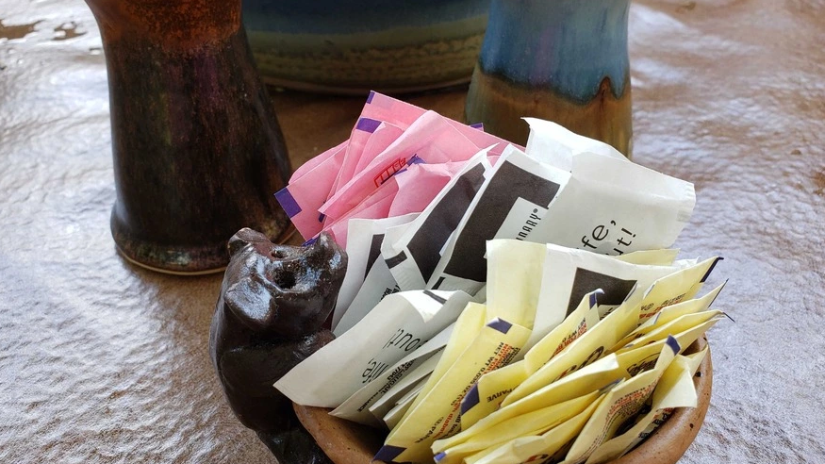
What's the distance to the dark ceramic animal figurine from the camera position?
That's 28.9 centimeters.
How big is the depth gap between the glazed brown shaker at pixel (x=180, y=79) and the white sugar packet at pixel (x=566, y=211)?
Close to 7.6 centimeters.
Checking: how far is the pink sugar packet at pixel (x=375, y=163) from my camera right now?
About 32.8 centimeters from the camera.
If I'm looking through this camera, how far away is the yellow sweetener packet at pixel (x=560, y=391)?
Around 26.4 centimeters.
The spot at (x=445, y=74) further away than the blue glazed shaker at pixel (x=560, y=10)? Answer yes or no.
yes
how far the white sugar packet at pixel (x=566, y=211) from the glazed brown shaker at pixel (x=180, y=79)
approx 13.9 centimeters
